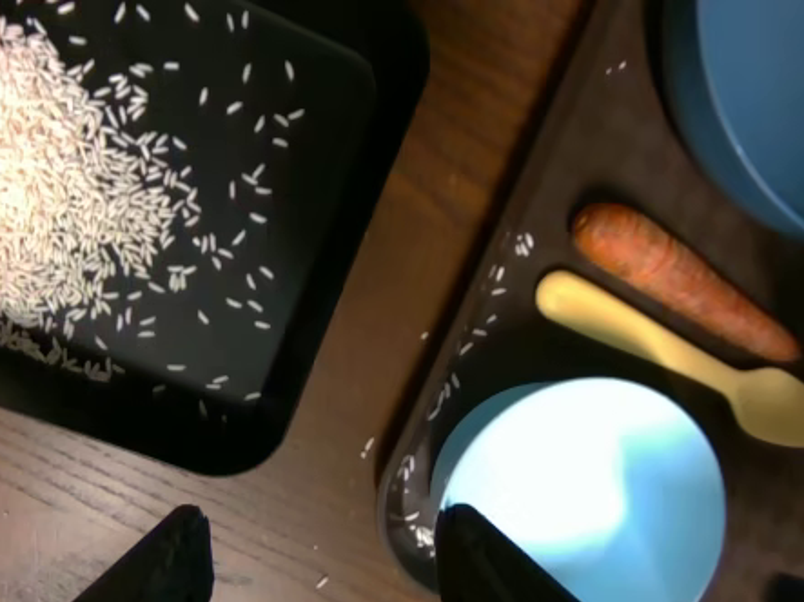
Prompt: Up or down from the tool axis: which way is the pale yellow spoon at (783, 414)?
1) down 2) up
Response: 1

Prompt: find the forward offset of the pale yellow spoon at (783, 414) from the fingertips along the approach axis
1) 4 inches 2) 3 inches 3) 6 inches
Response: 3

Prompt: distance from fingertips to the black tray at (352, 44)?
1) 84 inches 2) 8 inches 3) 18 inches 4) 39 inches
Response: 2

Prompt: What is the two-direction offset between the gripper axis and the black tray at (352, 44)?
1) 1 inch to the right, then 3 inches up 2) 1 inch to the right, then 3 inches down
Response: 1

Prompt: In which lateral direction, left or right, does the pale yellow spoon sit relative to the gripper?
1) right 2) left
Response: 1

